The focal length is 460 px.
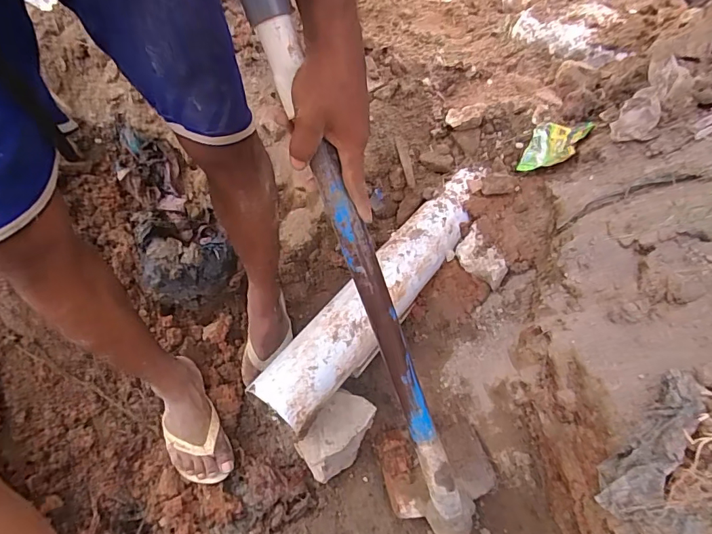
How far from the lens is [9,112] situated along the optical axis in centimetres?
48.3

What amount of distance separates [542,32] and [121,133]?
0.988 m

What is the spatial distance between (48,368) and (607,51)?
128.5 centimetres

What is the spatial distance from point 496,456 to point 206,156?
0.673 meters

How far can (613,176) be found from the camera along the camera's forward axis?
0.786 m

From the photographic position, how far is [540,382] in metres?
0.753

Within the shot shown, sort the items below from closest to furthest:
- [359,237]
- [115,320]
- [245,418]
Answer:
[359,237] < [115,320] < [245,418]

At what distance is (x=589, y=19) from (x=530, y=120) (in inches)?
12.12

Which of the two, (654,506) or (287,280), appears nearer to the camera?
(654,506)

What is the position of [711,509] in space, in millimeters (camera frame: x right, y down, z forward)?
(352, 240, 454)

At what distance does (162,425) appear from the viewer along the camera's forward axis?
84.3 cm

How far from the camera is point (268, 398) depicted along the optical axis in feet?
2.354

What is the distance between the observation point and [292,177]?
38.39 inches

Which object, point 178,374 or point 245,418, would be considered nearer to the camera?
point 178,374

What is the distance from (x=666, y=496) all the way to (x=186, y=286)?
823 millimetres

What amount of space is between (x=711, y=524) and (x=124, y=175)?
1.096m

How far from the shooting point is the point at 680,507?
46.8cm

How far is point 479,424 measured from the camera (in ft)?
2.726

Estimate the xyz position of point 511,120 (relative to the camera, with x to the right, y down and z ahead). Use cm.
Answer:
(33.6, -31.5, 99.0)

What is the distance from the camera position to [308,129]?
38.9cm

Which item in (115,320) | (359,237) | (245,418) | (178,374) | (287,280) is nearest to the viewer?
(359,237)

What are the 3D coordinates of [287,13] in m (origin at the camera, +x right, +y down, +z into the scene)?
(-0.057, -0.210, 0.380)

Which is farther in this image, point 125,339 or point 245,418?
point 245,418
